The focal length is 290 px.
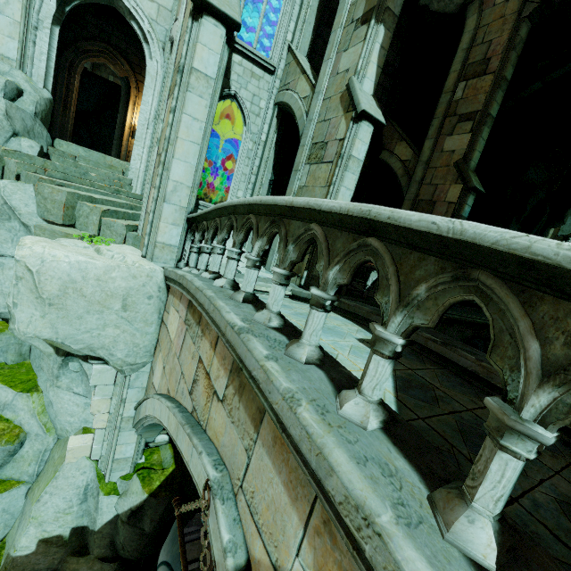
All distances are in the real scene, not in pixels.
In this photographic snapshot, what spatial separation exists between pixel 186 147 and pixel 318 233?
4.66m

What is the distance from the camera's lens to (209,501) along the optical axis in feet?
8.35

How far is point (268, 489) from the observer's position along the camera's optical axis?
212 centimetres

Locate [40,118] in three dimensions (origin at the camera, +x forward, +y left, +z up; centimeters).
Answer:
(852, 730, 499)

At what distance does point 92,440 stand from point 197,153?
23.7 feet

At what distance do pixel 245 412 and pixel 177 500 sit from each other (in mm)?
2149

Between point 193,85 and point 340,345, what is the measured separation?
5520mm

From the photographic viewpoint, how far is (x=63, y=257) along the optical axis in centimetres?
486

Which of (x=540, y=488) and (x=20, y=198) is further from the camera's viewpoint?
(x=20, y=198)

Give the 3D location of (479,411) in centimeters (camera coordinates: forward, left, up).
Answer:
(317, -215, -140)

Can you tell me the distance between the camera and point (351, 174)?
25.7 feet

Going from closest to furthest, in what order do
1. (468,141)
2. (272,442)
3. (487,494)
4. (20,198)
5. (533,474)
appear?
(487,494) < (272,442) < (533,474) < (20,198) < (468,141)

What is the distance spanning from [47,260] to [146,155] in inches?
275

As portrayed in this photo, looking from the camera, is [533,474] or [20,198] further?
[20,198]

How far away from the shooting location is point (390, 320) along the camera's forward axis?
167 centimetres

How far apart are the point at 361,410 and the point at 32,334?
595 centimetres

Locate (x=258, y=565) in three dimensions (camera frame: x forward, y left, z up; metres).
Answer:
(2.09, 0.20, -2.05)

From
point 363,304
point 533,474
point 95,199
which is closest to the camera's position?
point 533,474

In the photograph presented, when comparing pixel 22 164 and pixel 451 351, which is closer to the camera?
pixel 451 351

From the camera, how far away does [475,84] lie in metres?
10.9

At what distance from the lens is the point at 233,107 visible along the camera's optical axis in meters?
18.0

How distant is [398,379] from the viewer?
333 centimetres

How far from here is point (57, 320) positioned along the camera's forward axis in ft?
16.7
